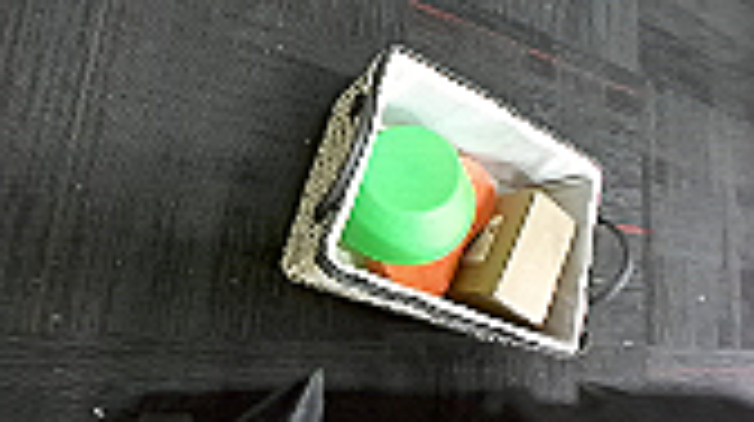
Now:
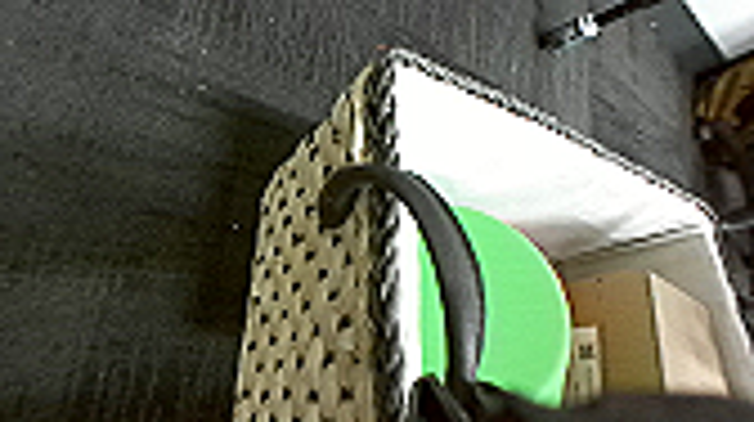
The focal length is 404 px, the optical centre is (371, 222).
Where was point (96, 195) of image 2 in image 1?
[221, 120]
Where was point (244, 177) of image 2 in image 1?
[311, 108]
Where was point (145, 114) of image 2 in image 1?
[245, 68]
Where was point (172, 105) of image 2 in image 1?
[261, 61]
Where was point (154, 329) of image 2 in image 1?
[260, 206]
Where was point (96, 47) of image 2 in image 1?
[214, 26]
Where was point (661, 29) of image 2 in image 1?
out of view
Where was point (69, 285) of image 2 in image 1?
[210, 174]
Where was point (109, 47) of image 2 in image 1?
[222, 26]
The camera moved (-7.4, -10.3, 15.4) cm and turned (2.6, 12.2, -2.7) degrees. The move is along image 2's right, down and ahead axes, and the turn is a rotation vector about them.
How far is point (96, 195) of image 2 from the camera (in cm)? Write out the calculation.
In image 1: (221, 120)
Lens distortion: small
Without the rotation = (221, 120) rotated by (-2.6, -12.2, 2.7) degrees = (121, 120)
Parallax in y = 120 - 195 = -75 px
Pixels from centre = 120 - 222 = -102 px
Depth = (focal length * move down - pixels from centre * move ahead) / parallax = (404 * (-10.3) - (-102) * 15.4) / (-75) = (-4161.2 - (-1570.8)) / (-75) = -2590.4 / (-75) = 34.5 cm
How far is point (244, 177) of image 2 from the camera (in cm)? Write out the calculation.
In image 1: (311, 108)
Lens distortion: small
Without the rotation = (311, 108) rotated by (-2.6, -12.2, 2.7) degrees = (226, 117)
Parallax in y = 117 - 177 = -60 px
Pixels from centre = 117 - 222 = -105 px
Depth = (focal length * move down - pixels from centre * move ahead) / parallax = (404 * (-10.3) - (-105) * 15.4) / (-60) = (-4161.2 - (-1617)) / (-60) = -2544.2 / (-60) = 42.4 cm
